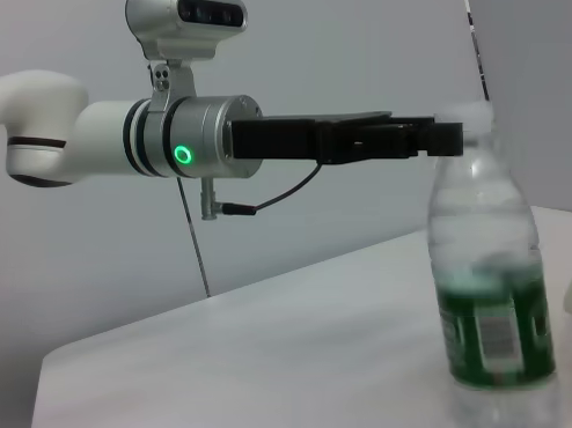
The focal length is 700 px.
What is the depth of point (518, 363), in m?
0.372
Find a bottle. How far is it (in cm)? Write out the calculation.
Location: (483, 237)
Endpoints: (434, 277), (541, 260)
Size in pixels = sqrt((541 - 434)^2 + (277 - 260)^2) = 108 px
True size: about 5.7 cm
Depth = focal length * true size / size in pixels = 700 * 5.7 / 108 = 36.9 cm
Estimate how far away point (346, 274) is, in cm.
77.8
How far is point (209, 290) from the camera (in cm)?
84.2
